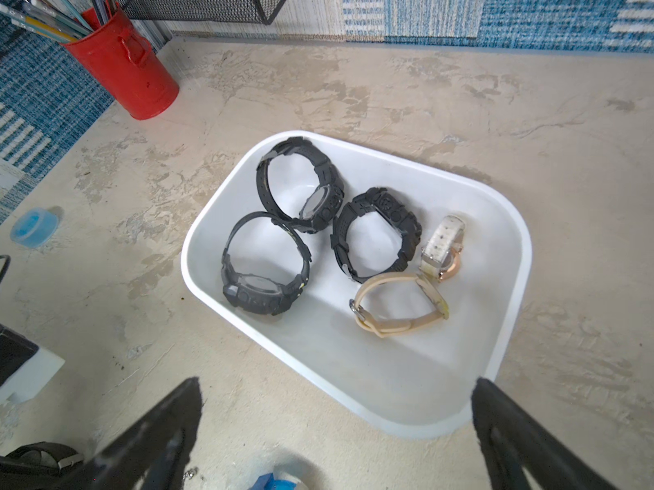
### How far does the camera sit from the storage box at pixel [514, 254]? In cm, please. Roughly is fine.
18cm

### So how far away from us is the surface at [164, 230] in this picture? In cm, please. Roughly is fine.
35cm

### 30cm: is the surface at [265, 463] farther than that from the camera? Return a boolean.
False

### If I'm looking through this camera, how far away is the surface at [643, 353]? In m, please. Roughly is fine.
0.18m

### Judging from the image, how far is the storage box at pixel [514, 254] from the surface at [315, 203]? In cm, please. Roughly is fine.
17cm

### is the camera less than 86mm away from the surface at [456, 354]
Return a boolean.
False

